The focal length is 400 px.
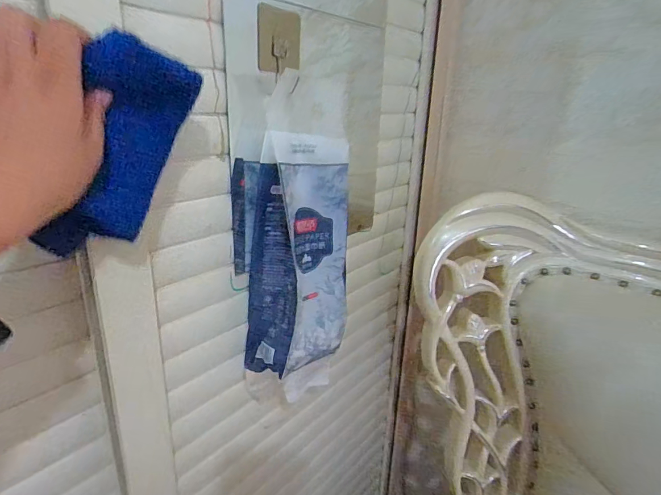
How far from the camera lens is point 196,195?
40.6cm

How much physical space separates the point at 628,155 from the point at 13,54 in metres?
0.75

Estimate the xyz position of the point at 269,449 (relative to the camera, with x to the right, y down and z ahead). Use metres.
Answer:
(-0.095, 0.311, 0.608)

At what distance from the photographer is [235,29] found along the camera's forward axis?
0.45 meters

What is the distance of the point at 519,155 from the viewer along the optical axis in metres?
0.72

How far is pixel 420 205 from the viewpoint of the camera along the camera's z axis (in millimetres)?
776

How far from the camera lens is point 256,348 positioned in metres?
0.49

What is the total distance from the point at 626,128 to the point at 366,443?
0.76 meters

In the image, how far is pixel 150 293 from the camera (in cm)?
37.5

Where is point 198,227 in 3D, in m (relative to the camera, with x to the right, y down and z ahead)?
(-0.141, -0.022, 0.416)

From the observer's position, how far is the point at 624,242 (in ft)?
1.97

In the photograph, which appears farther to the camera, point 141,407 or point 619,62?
point 619,62

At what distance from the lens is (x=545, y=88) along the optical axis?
0.69 meters

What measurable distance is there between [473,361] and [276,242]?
386 mm

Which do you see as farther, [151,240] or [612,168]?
[612,168]

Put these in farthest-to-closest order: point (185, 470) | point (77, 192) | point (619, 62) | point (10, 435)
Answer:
point (619, 62) → point (185, 470) → point (10, 435) → point (77, 192)

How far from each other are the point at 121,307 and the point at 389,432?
2.567 feet

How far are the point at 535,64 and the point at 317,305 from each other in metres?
0.54

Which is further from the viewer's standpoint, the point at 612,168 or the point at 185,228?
the point at 612,168

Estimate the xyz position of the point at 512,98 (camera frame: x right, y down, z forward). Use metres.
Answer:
(0.310, -0.257, 0.715)

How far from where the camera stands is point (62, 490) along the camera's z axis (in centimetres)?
40.9

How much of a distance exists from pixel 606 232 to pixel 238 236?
1.746 feet

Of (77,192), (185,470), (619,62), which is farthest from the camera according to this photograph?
(619,62)
